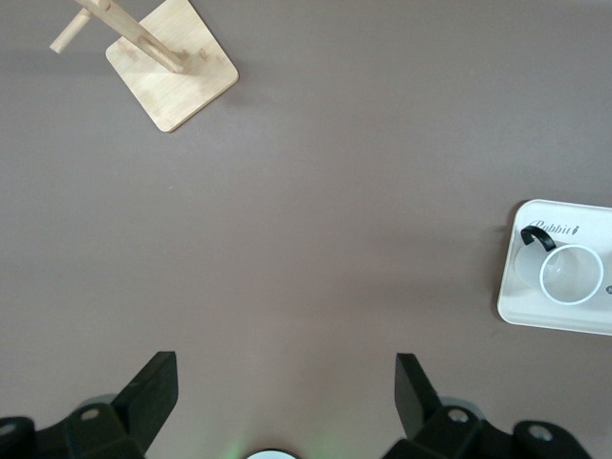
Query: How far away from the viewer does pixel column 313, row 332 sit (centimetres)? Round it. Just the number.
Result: 67
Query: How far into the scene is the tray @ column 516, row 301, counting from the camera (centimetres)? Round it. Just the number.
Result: 65
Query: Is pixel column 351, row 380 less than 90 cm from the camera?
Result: Yes
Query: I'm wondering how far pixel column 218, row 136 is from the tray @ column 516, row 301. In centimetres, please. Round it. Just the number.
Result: 59
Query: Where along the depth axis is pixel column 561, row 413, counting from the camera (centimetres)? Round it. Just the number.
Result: 68
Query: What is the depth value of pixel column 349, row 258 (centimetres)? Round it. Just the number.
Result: 65
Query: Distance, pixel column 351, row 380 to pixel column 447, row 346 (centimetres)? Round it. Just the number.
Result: 18
